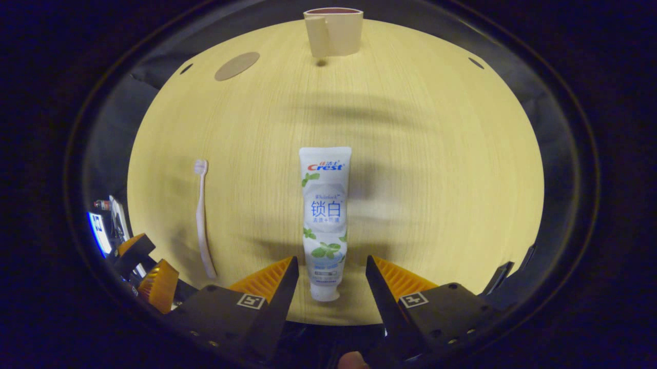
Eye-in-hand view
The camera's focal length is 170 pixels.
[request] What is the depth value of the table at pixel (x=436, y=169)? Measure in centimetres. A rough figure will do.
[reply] The range from the camera to the table at pixel (x=436, y=169) is 14cm.
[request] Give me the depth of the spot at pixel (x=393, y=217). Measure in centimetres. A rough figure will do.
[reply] The estimated depth of the spot at pixel (x=393, y=217) from the camera is 14cm.
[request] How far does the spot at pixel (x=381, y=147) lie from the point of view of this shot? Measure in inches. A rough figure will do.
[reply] The range from the camera to the spot at pixel (x=381, y=147) is 6in.
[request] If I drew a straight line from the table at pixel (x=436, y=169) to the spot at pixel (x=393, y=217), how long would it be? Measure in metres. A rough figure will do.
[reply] The segment joining the table at pixel (x=436, y=169) and the spot at pixel (x=393, y=217) has a length of 0.07m.
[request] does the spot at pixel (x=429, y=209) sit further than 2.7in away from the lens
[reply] yes
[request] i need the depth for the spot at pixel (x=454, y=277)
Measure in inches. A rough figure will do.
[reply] The distance from the camera to the spot at pixel (x=454, y=277) is 5in.
